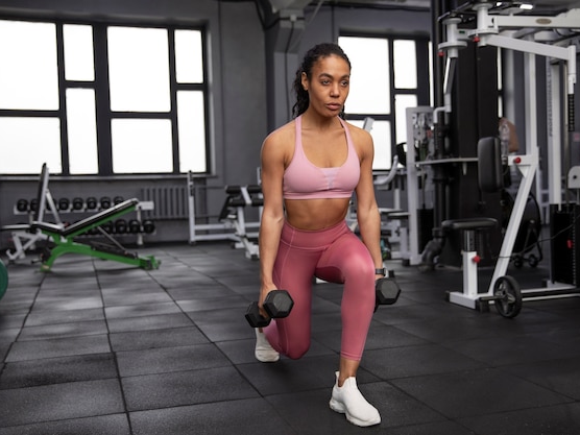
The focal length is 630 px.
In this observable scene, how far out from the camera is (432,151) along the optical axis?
4.81 m

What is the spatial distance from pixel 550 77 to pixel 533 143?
1.78 ft

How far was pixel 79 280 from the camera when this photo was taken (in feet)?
15.8

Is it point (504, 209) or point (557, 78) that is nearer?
point (557, 78)

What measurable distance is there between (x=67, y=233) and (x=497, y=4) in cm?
370

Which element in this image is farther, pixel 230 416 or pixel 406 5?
pixel 406 5

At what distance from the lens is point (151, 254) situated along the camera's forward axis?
6775 millimetres

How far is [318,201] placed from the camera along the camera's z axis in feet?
6.09

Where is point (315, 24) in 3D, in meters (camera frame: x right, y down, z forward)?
(0.34, -2.60, 8.52)

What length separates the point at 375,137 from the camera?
908 cm

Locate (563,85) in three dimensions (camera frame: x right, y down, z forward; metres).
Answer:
(1.60, -0.77, 3.71)

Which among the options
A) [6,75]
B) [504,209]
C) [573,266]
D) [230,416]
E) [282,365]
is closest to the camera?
[230,416]

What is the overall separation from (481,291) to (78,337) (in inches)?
89.9

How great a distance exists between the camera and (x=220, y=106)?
27.0 feet

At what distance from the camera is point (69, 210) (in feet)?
24.4

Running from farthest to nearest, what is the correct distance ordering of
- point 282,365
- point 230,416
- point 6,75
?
1. point 6,75
2. point 282,365
3. point 230,416

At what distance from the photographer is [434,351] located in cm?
248

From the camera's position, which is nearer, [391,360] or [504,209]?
[391,360]

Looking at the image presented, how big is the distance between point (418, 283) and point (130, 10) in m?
5.49

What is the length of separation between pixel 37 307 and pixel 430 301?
7.49 feet

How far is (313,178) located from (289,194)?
0.31ft

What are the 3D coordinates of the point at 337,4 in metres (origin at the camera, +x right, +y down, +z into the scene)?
(0.64, -2.89, 8.58)

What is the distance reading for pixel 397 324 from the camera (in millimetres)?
2984
